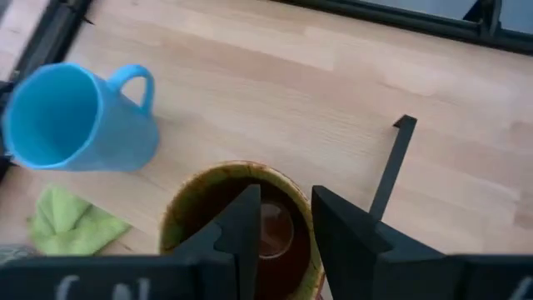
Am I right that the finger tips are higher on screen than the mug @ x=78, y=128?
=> No
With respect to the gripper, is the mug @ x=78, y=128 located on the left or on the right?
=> Left
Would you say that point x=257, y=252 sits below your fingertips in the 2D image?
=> Yes
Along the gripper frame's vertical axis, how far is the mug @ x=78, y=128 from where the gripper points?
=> Down by 2.0 centimetres
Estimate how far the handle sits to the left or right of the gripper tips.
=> Left by 12.3 centimetres
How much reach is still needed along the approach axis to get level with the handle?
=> 13.7 centimetres
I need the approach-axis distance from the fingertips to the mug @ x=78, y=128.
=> 16.4 centimetres
